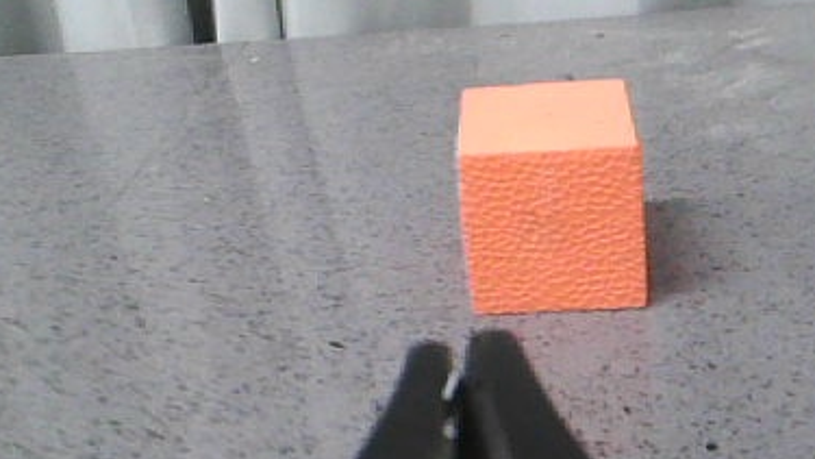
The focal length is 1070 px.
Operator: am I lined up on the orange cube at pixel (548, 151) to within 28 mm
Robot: no
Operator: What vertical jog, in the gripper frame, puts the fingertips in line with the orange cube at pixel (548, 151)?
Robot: 56 mm down
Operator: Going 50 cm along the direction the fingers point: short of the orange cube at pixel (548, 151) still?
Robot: no
